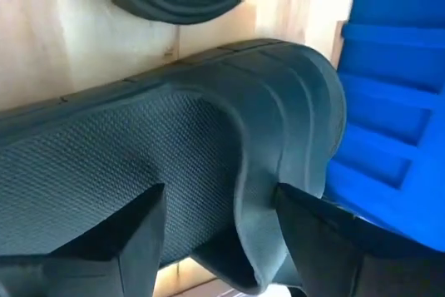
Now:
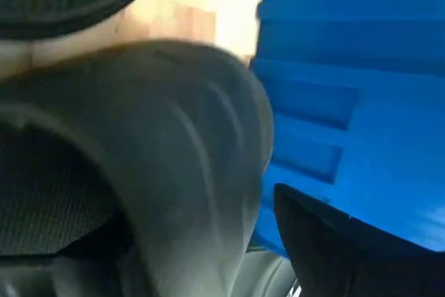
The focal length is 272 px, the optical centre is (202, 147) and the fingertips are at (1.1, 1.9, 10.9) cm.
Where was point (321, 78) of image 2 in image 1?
[417, 42]
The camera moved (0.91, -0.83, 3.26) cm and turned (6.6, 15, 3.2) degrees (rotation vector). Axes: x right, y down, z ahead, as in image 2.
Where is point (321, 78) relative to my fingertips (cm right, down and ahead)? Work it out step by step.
In image 1: (417, 42)
Lens distortion: small, but there's too little parallax to triangulate reliably
Estimated depth ≈ 14.7 cm
Right of the camera = (x − centre x) × depth ÷ focal length = (321 − 202) × 14.7 ÷ 272 = 6.4 cm
Down from the camera = (y − centre y) × depth ÷ focal length = (78 − 147) × 14.7 ÷ 272 = -3.7 cm
Offset = (right, down, depth) − fingertips = (6.4, -3.7, 14.7) − (1.1, 1.9, 10.9) = (5.3, -5.6, 3.8) cm
Between the fingers? no
